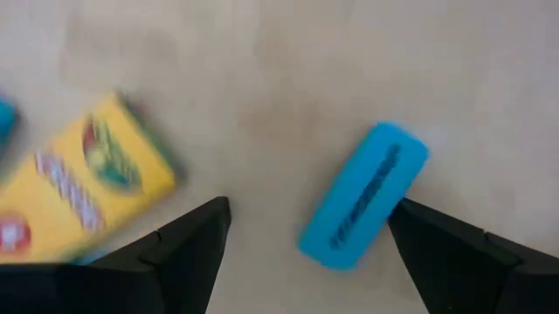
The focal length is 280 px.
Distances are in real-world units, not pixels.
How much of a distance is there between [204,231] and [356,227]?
5.2 cm

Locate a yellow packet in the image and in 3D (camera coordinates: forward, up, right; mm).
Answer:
(79, 188), at (99, -11, -71)

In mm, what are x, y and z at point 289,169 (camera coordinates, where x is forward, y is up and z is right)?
(111, -5, 3)

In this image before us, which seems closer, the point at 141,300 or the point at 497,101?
the point at 141,300

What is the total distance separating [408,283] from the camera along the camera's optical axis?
0.376 feet

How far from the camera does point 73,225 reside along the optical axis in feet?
0.327

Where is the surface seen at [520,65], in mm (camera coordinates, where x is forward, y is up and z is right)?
(111, 36, 95)

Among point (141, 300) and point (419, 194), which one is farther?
point (419, 194)

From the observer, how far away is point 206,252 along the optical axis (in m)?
0.083

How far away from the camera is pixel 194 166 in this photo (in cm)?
11.0

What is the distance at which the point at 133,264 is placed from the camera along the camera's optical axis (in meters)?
0.057

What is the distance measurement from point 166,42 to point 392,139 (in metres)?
0.091

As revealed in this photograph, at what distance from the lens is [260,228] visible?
0.112 metres

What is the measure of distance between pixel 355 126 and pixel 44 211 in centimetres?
11.8

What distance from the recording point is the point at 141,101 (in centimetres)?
10.8

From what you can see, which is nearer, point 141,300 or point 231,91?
point 141,300

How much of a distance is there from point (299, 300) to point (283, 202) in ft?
0.134

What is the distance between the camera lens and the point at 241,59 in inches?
4.25
